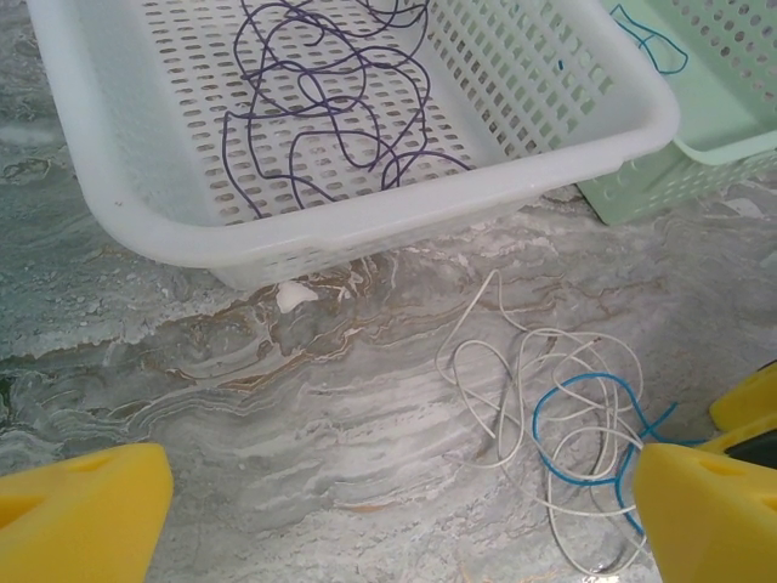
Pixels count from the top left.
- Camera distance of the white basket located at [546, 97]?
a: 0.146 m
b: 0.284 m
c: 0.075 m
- b
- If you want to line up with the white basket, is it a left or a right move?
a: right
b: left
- a
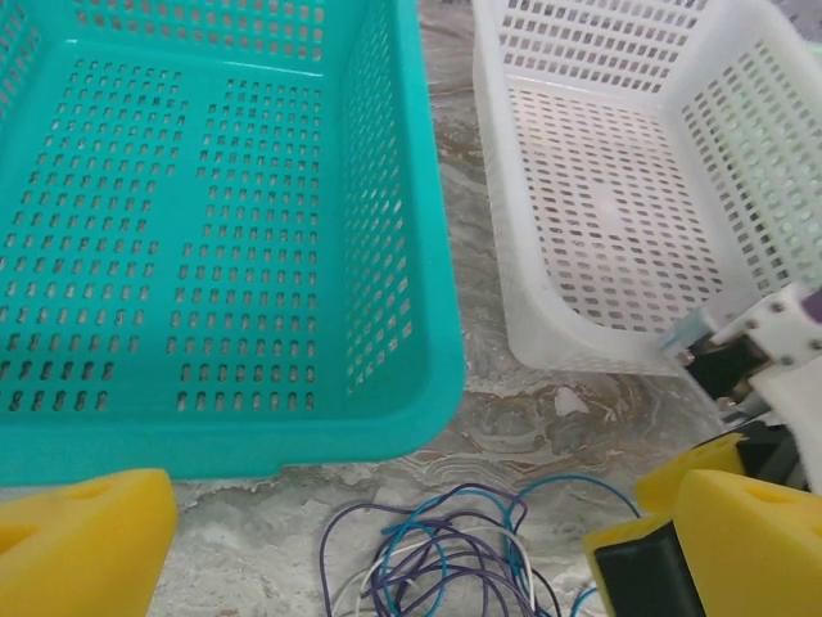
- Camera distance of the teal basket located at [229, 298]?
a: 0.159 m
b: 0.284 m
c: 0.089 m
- b
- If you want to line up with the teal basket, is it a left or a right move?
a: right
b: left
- b
